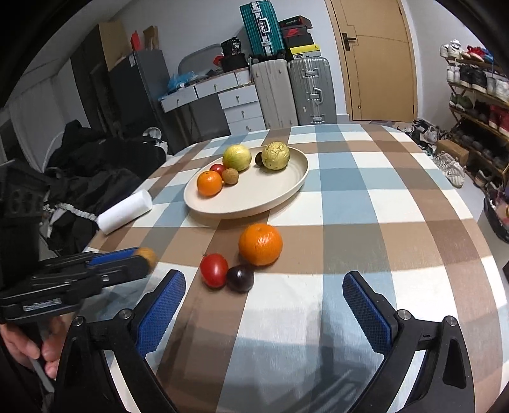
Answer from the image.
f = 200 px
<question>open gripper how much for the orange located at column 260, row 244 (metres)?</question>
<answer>About 0.040 meters</answer>
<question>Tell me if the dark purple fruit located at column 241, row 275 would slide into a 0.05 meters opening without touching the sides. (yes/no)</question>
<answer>Yes</answer>
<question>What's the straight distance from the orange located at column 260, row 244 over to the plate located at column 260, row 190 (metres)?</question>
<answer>About 0.134 meters</answer>
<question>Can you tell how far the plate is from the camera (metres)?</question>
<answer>About 0.285 meters</answer>
